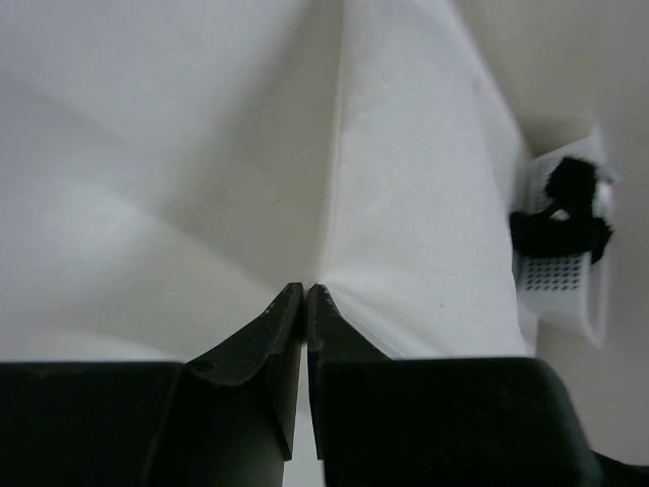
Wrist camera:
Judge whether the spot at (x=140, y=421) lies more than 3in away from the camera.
no
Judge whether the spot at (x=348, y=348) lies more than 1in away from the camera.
yes
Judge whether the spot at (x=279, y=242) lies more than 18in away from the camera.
no
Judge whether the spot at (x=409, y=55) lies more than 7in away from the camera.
yes
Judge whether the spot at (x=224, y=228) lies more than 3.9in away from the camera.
yes
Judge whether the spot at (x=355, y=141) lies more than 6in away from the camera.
yes
